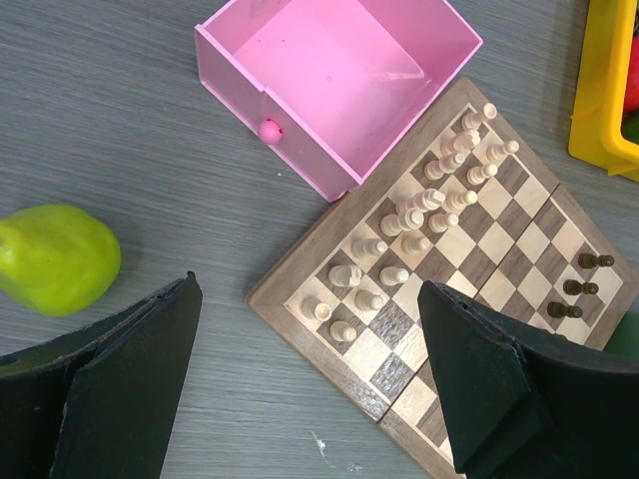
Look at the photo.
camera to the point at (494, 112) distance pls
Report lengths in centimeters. Its depth is about 32.9 centimeters.
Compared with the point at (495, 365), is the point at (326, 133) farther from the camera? yes
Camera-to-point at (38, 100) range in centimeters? That's 28.6 centimeters.
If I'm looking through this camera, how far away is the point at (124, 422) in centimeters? Looks like 8.7 centimeters.
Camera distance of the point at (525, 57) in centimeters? Around 41.4 centimeters.
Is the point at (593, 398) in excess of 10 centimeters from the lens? no
